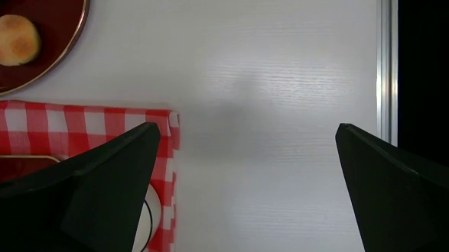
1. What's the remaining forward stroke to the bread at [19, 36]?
8.8 inches
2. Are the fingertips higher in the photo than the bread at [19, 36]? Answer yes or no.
no
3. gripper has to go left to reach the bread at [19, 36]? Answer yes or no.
yes
